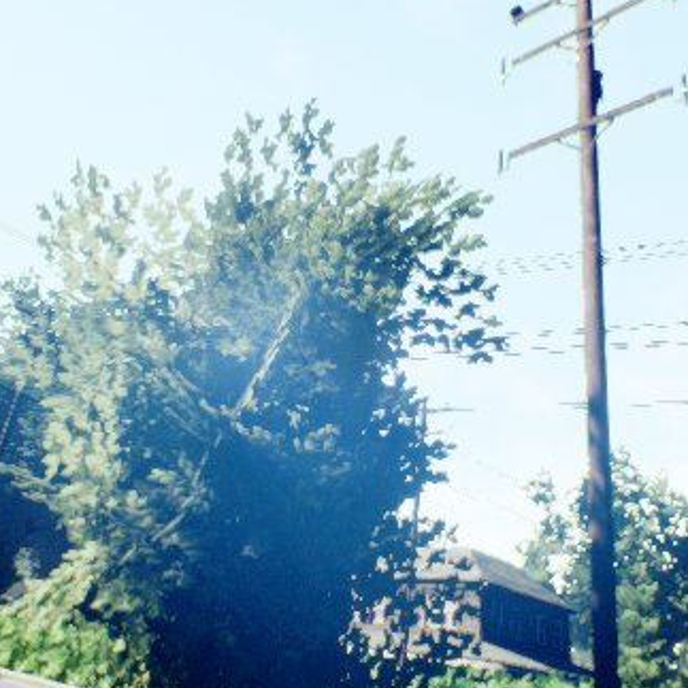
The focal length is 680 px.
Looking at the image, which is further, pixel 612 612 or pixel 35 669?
pixel 35 669

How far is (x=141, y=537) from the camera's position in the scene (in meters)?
3.71

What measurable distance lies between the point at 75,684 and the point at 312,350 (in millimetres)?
38650

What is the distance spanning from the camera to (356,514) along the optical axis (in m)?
5.30

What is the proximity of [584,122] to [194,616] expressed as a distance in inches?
289

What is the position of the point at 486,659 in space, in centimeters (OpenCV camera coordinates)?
(651, 1446, 3113)

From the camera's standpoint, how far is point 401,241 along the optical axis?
549 centimetres

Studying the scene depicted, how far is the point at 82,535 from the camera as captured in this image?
4.41 m

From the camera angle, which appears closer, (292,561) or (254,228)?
(292,561)

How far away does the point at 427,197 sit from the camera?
5526 mm

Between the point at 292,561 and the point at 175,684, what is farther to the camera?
the point at 175,684

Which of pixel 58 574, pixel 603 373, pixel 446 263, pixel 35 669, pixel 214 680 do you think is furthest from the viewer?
pixel 35 669

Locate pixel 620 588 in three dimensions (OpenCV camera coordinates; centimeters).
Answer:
(3042, 2702, 7512)

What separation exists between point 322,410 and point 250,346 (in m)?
0.74

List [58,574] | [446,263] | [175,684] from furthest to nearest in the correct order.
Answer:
[446,263] > [175,684] > [58,574]

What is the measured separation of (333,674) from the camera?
4979 millimetres

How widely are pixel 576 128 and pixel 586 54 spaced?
125 cm

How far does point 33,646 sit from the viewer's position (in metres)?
40.5

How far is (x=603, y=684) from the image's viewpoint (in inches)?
229

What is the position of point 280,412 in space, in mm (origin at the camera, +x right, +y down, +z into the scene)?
(-431, 458, 4541)

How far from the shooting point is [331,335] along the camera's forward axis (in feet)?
17.4

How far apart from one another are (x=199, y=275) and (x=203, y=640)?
136 inches

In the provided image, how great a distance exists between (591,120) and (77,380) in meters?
6.77
